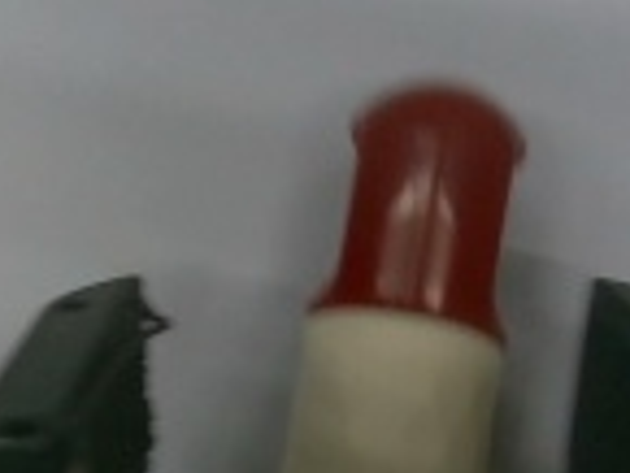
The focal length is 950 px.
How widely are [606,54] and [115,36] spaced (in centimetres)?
7.1

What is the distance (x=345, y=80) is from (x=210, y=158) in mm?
22

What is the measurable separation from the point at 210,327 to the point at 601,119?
6.1cm

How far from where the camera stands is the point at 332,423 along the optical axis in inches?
4.04

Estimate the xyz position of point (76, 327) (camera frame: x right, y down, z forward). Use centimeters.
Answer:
(-2.2, 0.8, 8.5)

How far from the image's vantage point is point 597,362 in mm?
91

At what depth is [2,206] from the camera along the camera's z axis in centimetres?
13.1

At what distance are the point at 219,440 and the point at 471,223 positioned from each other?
42 mm

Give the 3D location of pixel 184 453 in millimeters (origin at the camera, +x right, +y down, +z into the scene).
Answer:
(-17, 28, 119)

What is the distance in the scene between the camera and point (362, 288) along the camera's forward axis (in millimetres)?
107

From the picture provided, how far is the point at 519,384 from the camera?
12.2 centimetres

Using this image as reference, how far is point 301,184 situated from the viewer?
0.132 meters

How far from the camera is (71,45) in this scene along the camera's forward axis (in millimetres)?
140

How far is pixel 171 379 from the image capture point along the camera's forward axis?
122 millimetres

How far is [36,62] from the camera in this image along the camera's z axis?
13.9 cm

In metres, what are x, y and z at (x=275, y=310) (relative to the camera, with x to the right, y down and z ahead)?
(-0.005, 0.010, 0.125)

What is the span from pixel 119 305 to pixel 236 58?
2.33 inches
